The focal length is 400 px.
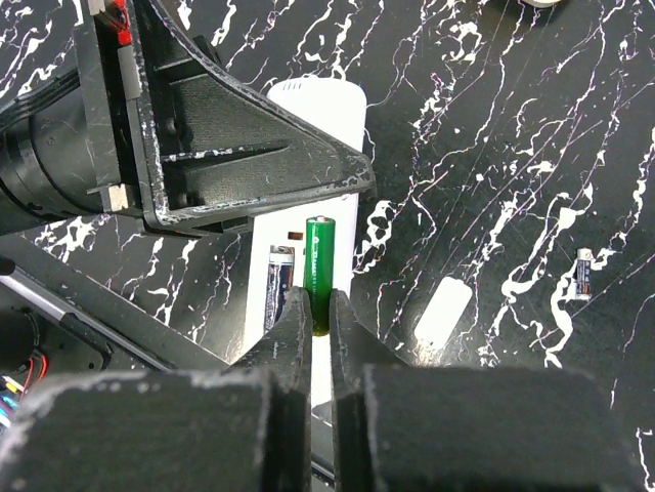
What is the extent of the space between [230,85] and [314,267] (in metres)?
0.079

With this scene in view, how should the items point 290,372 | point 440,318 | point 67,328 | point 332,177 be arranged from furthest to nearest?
1. point 67,328
2. point 440,318
3. point 332,177
4. point 290,372

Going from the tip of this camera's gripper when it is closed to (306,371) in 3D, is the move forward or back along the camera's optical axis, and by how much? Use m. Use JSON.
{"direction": "back", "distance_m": 0.047}

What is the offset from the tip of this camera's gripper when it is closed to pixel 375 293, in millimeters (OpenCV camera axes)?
(41, 19, 211)

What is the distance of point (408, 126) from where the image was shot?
37.6 cm

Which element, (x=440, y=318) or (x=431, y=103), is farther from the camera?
(x=431, y=103)

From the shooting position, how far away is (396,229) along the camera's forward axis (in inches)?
14.36

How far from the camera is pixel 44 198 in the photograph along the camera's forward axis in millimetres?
177

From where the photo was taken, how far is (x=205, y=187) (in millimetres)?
160

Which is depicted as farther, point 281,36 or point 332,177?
point 281,36

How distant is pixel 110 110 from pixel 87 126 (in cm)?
2.0

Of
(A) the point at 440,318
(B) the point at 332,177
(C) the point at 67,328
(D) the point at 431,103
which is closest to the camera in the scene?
(B) the point at 332,177

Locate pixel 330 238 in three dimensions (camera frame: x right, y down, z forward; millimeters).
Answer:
(-1, -4, 140)

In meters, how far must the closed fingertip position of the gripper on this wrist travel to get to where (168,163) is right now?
0.079

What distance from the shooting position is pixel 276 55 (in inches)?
16.16

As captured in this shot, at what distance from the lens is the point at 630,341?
320 millimetres

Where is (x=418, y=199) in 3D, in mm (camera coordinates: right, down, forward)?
(79, -46, 365)

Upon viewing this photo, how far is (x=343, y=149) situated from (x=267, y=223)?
4.5 cm

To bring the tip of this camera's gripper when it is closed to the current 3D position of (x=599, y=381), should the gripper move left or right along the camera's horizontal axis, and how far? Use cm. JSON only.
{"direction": "right", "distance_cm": 2.4}

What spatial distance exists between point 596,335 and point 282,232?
294 millimetres

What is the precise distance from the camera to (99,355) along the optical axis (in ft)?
1.270

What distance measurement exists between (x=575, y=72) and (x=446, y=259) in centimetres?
20.6

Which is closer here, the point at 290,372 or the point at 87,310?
the point at 290,372

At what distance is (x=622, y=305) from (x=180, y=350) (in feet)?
1.292

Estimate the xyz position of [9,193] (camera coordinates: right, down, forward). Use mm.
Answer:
(-142, -25, 175)

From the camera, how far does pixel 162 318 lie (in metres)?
0.392

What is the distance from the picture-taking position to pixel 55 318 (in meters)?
0.410
